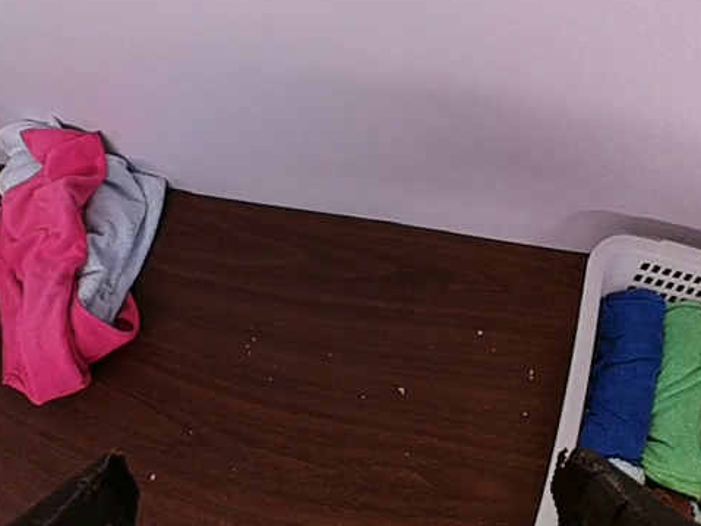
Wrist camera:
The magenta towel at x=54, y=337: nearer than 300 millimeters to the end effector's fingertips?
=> nope
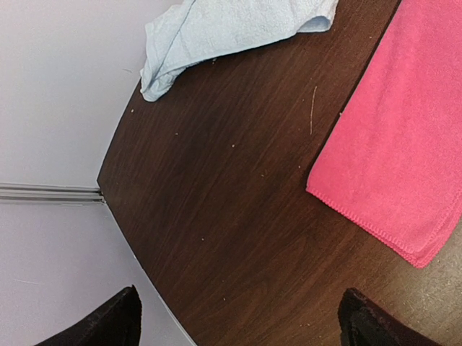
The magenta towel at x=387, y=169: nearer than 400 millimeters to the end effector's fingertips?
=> yep
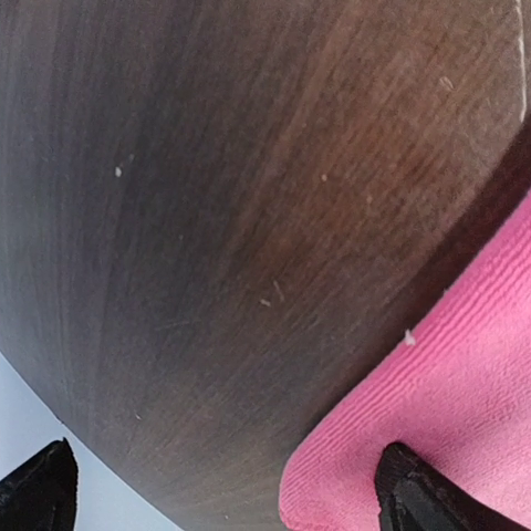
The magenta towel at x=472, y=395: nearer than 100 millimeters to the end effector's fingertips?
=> yep
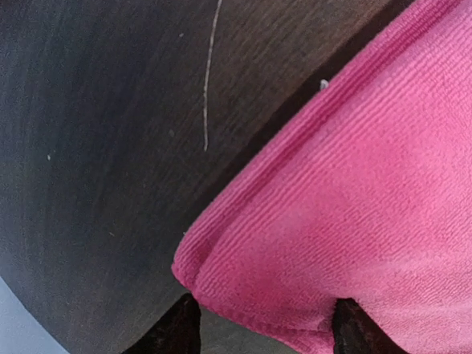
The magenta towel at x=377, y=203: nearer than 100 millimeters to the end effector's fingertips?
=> yep
